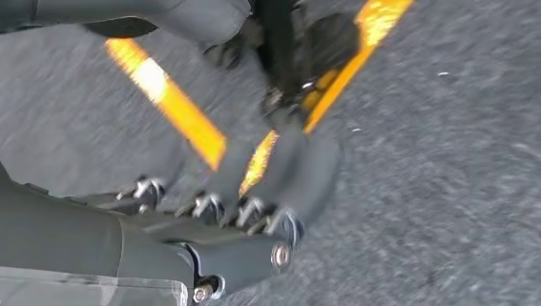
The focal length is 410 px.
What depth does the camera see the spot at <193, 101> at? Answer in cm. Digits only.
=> 87.1
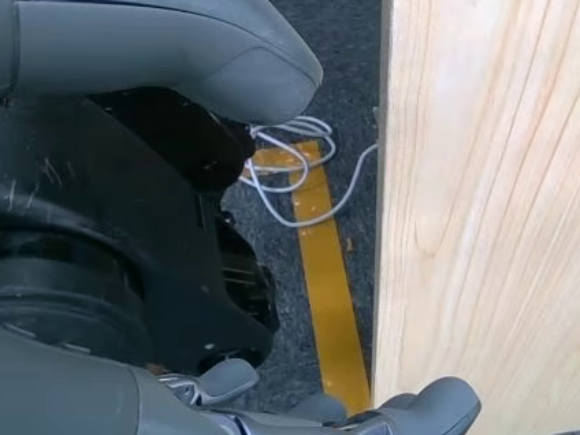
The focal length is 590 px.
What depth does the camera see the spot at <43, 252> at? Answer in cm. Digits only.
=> 27.0
